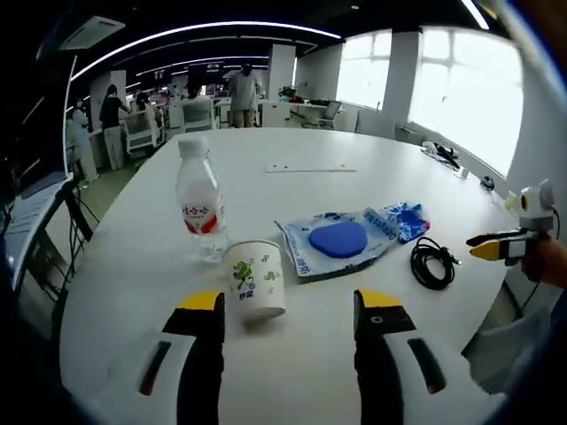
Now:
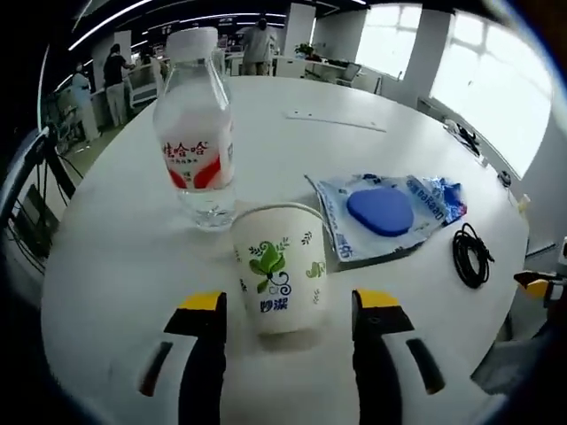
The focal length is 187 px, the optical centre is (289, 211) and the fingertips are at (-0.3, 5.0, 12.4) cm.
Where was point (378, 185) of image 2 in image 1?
[338, 220]
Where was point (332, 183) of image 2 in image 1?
[297, 224]
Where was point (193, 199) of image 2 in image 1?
[201, 240]
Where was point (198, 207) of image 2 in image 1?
[204, 245]
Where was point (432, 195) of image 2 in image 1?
[387, 220]
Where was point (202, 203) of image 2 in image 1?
[206, 242]
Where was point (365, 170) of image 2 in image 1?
[327, 209]
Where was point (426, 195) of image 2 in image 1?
[380, 221]
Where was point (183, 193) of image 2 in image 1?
[194, 236]
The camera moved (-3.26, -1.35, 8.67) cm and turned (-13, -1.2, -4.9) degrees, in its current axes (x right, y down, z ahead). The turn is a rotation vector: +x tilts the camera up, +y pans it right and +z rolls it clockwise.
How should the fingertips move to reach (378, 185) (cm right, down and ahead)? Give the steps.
Same point in image 1: (338, 220)
Lens distortion: too large to triangulate
Depth ~ 25.5 cm
Right of the camera ~ 13.3 cm
Down from the camera ~ -3.8 cm
Offset = (right, down, depth) - fingertips = (13.3, -3.8, 25.5) - (-0.3, 5.0, 12.4) = (13.6, -8.8, 13.1) cm
Between the fingers? no
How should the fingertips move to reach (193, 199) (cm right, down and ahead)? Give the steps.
Same point in image 1: (201, 240)
Lens distortion: too large to triangulate
Depth ~ 13.7 cm
Right of the camera ~ -7.8 cm
Down from the camera ~ -0.9 cm
Offset = (right, down, depth) - fingertips = (-7.8, -0.9, 13.7) - (-0.3, 5.0, 12.4) = (-7.5, -5.9, 1.3) cm
Between the fingers? no
